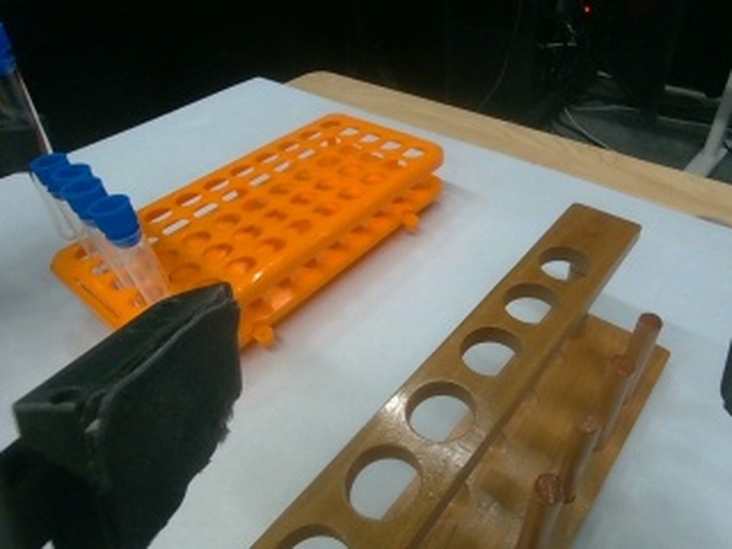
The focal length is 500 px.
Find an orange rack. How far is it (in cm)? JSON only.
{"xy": [271, 225], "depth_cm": 30.8}
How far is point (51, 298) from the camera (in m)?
0.341
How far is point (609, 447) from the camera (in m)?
0.225
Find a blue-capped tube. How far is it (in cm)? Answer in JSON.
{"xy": [110, 211], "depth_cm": 20.6}
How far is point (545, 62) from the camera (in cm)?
172.7
